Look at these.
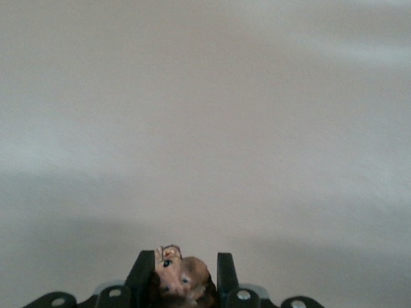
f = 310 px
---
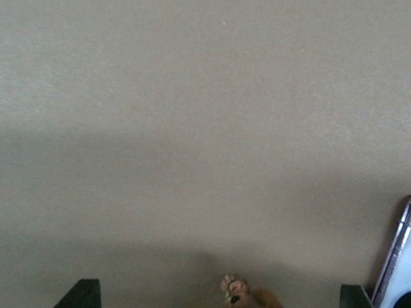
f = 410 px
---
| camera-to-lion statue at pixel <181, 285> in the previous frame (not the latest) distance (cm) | 12.7 |
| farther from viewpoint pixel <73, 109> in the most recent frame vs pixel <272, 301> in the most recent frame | pixel <73, 109> in the most recent frame |
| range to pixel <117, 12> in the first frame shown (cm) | 34.6 |
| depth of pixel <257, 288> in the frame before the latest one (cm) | 29.7 |
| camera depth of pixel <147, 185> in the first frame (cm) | 32.3 |
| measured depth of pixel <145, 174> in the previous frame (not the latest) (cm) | 32.5 |
